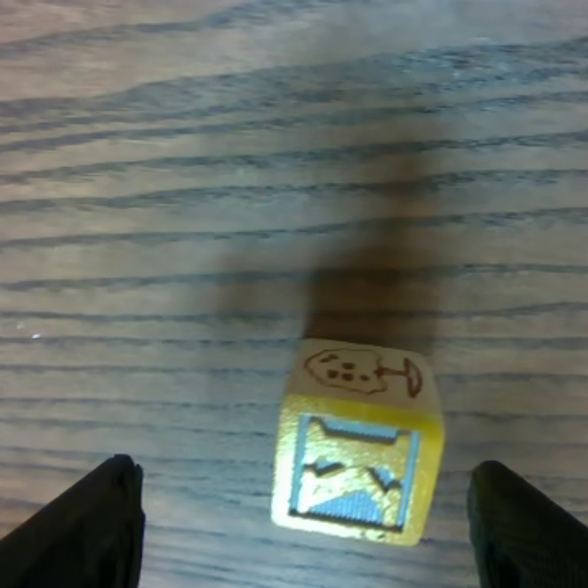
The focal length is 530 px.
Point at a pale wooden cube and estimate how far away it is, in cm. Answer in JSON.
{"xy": [361, 418], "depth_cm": 9.8}
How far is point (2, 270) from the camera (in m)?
0.13
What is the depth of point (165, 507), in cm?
14.2
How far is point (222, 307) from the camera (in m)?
0.13
